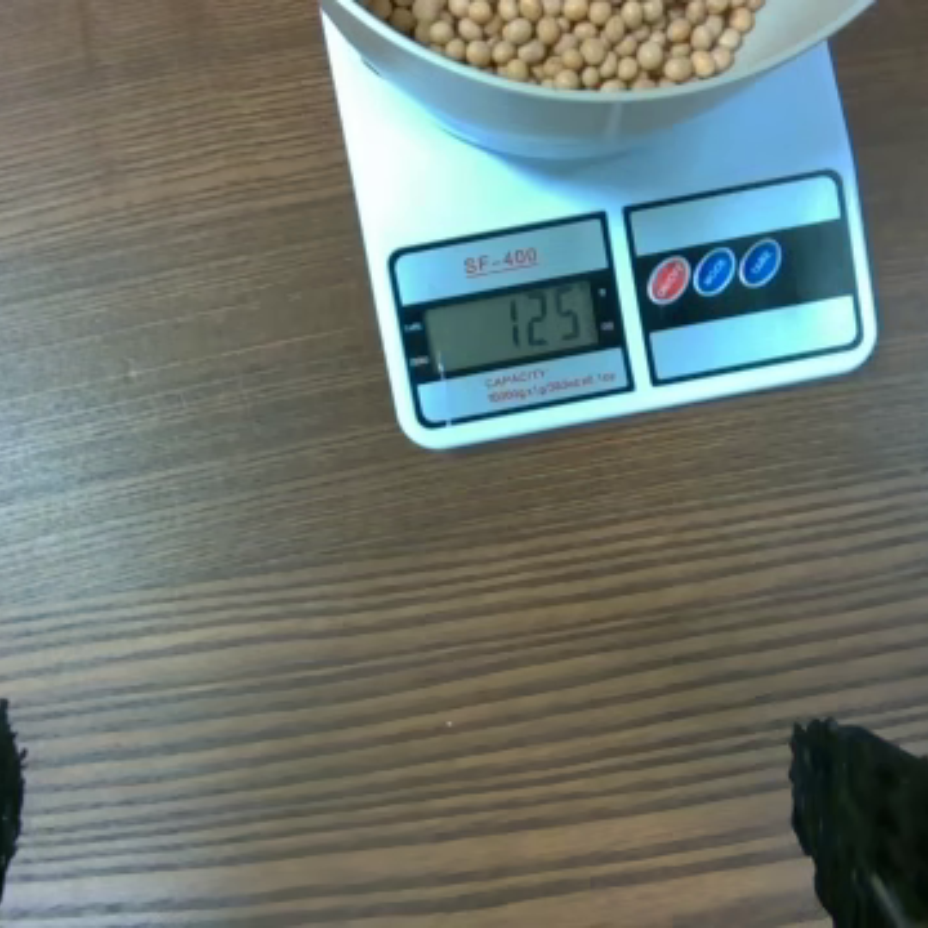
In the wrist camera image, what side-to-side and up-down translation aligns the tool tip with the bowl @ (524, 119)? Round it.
Right 0.02 meters / up 0.06 meters.
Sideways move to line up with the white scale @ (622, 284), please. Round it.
Right 0.06 meters.
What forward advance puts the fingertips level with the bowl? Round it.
0.14 meters.
